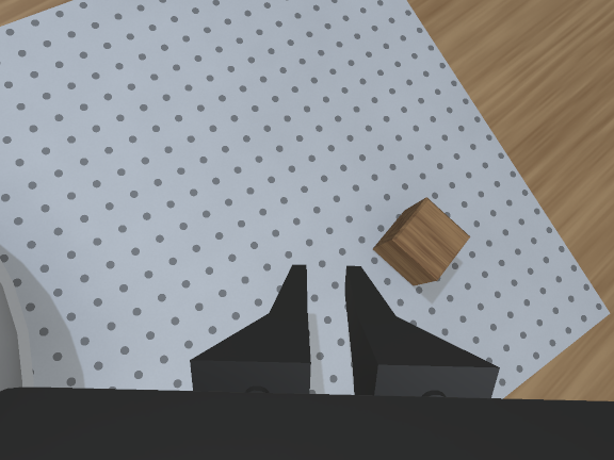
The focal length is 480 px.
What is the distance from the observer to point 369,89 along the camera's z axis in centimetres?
22.8

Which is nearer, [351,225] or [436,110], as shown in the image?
[351,225]

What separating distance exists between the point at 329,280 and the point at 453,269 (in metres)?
0.058

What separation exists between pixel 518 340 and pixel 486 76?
131mm

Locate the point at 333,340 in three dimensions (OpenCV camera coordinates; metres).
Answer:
(0.011, 0.046, 0.199)

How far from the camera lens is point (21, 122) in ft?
0.622

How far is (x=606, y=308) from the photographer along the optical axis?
23.1cm

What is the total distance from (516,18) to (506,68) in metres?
0.032

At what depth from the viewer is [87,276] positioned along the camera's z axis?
18.3 centimetres

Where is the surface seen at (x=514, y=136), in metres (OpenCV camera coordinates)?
(0.103, -0.046, 0.241)

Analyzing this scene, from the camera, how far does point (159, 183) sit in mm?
197

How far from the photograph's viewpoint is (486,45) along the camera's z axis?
249mm

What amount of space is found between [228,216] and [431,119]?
0.109m

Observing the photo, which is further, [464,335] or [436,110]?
[436,110]

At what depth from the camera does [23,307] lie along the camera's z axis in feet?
0.577

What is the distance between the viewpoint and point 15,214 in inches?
7.17
